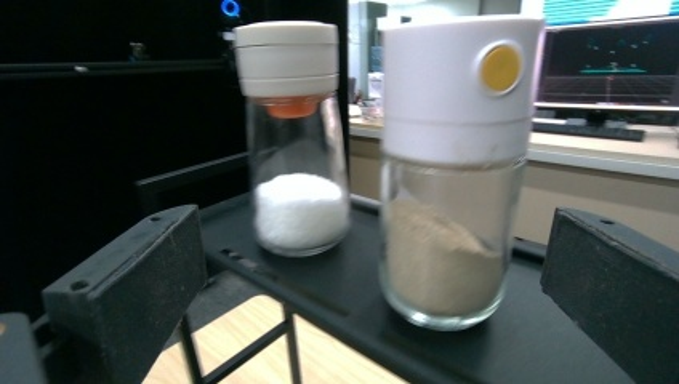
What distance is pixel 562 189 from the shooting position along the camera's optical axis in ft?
4.276

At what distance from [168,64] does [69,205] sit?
0.572 metres

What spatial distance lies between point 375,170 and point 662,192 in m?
1.120

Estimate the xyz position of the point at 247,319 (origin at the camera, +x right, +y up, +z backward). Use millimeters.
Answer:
(-165, -231, -628)

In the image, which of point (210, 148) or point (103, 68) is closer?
point (103, 68)

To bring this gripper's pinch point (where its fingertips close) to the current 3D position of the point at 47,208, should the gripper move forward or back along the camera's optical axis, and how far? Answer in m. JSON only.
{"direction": "forward", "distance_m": 0.952}

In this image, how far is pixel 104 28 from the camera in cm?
107.7

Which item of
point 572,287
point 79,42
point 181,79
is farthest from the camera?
point 181,79

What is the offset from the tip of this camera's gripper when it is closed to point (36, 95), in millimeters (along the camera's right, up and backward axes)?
(-879, 284, -881)

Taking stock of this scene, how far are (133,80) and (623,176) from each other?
171.5 cm

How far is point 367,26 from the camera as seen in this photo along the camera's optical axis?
2880mm

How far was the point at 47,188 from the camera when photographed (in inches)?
41.46

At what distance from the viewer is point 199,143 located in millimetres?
1386

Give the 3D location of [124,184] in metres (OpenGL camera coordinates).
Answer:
(-0.752, 0.024, -1.212)

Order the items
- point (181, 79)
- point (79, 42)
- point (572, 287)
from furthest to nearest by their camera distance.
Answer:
point (181, 79), point (79, 42), point (572, 287)

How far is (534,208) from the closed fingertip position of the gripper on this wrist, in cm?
148.6

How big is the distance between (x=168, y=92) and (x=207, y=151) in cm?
26.4

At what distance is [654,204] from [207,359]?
57.42 inches

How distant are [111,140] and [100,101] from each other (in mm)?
125

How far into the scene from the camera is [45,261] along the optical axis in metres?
1.090

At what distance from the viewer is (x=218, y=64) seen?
1.360m

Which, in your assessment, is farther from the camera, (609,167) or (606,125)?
(606,125)

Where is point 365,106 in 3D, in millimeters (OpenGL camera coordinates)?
(151, 480, -1957)

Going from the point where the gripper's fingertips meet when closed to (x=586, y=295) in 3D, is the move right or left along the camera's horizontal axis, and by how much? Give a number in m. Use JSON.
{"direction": "right", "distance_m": 0.048}

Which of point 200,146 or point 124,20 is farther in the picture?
point 200,146

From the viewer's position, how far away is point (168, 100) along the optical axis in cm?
126.4

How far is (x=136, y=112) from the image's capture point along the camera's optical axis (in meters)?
1.195
